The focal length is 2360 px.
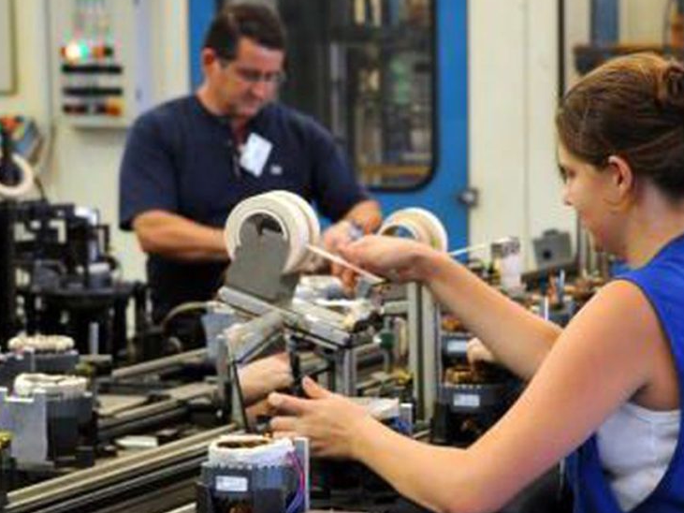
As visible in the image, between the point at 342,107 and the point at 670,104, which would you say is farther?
the point at 342,107

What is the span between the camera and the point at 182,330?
4.74 m

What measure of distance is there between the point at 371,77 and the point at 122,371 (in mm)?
2887

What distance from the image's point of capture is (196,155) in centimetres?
538

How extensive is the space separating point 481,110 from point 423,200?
0.35 metres

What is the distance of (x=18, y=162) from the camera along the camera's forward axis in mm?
5336

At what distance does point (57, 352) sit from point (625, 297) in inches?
49.1

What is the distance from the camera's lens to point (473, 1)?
652cm

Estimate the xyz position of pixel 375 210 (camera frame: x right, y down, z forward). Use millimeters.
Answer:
(78, -107, 5443)

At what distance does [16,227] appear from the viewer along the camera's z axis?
16.1 ft

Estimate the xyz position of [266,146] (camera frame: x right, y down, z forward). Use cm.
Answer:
(-17, -25, 544)

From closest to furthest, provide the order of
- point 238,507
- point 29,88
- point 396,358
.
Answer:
point 238,507 → point 396,358 → point 29,88

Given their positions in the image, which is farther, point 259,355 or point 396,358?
point 396,358

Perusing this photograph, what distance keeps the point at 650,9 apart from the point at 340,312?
3492mm

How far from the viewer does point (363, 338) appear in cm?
307

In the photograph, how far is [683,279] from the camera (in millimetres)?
2460

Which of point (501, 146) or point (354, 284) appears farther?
point (501, 146)

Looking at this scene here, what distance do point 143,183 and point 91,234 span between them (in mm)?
290

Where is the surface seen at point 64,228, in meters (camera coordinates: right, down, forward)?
(-0.61, -0.06, 5.14)

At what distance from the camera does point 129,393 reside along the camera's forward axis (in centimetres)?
381

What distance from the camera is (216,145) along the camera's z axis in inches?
212

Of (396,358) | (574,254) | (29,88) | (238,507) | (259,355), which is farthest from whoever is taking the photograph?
(29,88)

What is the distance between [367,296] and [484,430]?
0.24 m
